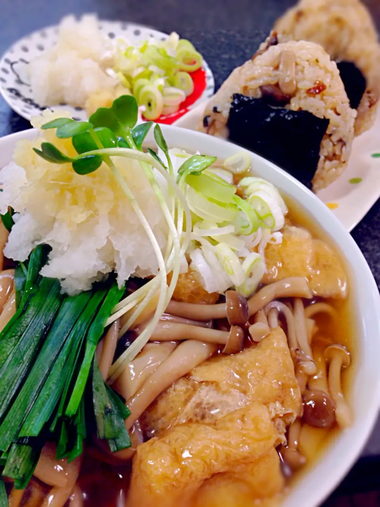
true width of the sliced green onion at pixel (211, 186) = 11 millimeters
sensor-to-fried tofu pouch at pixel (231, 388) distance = 214 millimeters
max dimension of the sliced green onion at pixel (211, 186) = 24 millimeters
